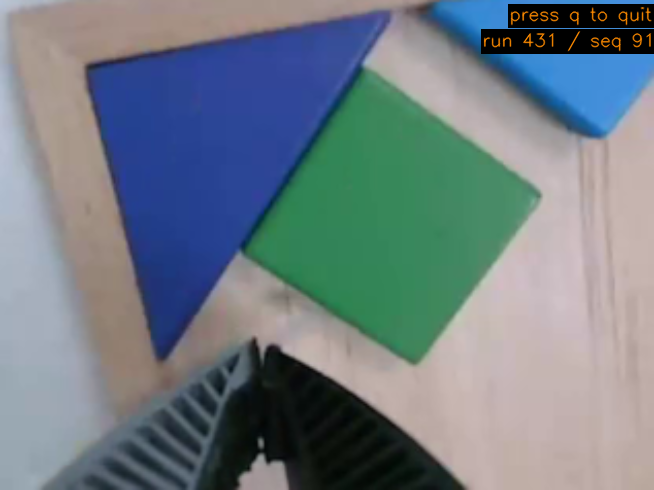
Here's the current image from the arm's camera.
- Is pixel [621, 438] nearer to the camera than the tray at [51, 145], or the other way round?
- The tray at [51, 145]
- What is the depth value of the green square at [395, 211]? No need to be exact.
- 5 inches
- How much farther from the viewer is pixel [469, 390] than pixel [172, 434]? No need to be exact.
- 1 inch
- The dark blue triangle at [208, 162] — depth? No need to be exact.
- 4 inches
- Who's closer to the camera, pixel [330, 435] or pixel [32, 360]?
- Pixel [330, 435]
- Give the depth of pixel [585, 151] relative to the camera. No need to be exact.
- 5 inches
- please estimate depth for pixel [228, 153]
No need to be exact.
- 4 inches
